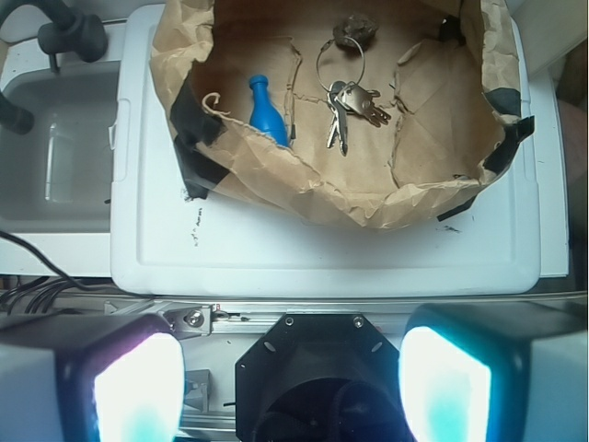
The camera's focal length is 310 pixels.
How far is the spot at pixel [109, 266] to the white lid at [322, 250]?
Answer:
~0.202 meters
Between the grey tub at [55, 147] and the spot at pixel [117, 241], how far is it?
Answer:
~0.125 meters
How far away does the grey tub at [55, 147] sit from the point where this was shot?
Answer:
~0.297 meters
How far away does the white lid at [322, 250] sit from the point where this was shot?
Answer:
~0.276 meters
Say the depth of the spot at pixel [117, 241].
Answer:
~0.280 meters
